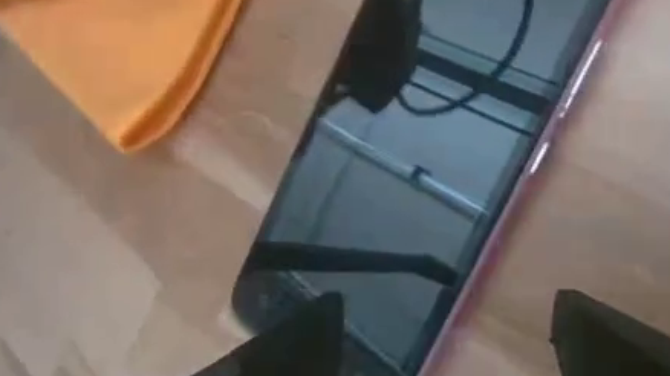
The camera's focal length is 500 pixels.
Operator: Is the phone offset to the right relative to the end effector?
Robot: no
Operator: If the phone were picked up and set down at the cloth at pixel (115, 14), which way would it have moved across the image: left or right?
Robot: left
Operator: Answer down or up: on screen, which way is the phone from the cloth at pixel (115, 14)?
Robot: down
